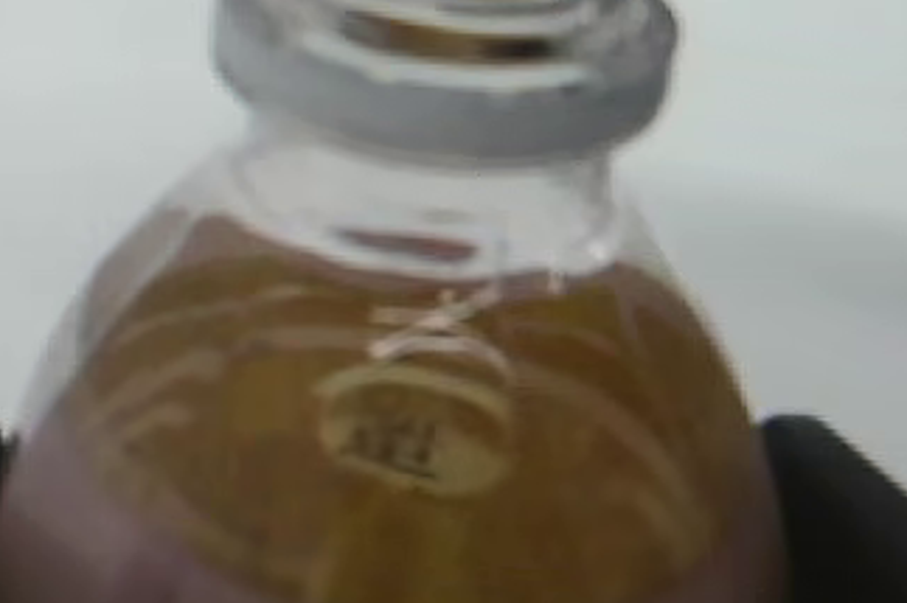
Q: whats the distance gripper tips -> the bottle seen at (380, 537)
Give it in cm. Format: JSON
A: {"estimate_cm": 3.4}
